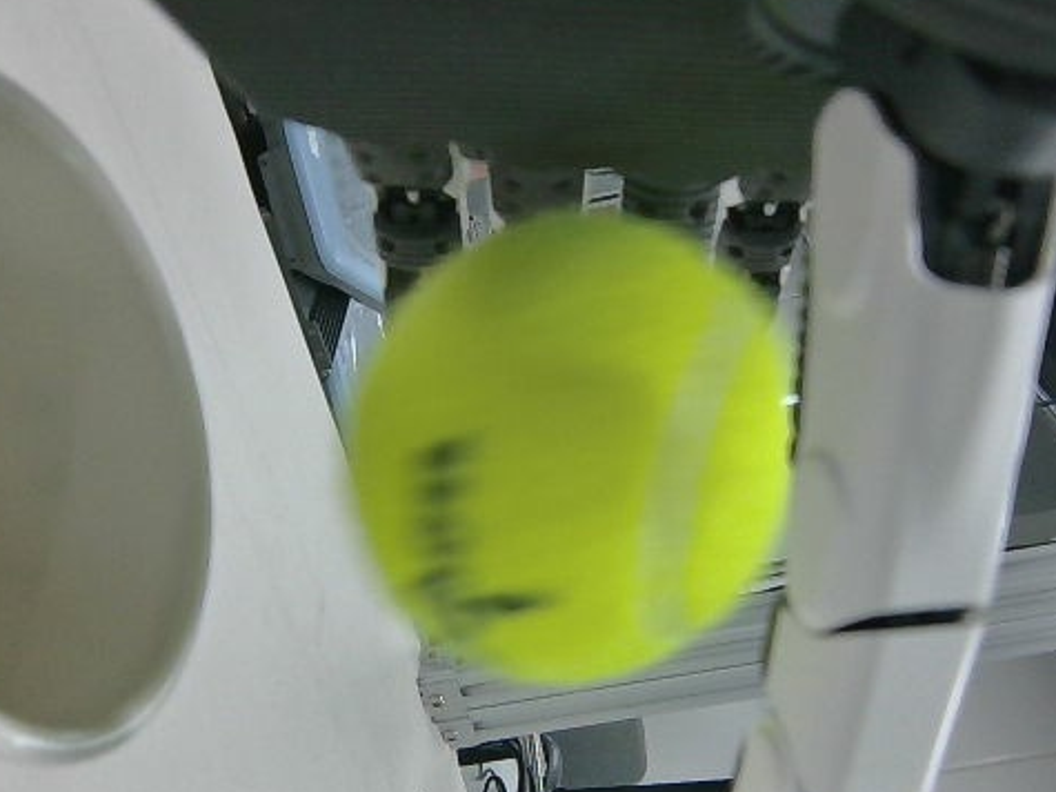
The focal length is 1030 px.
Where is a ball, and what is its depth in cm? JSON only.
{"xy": [570, 419], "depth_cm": 11.1}
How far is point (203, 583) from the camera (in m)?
0.177
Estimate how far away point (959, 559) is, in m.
0.083
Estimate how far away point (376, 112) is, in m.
0.094
